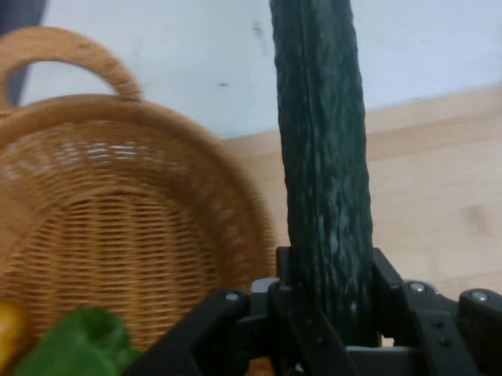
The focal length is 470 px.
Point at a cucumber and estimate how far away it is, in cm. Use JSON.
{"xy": [319, 84], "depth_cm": 15.6}
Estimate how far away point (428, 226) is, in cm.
34.4
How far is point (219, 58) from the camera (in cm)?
43.9
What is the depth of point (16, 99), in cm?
44.9
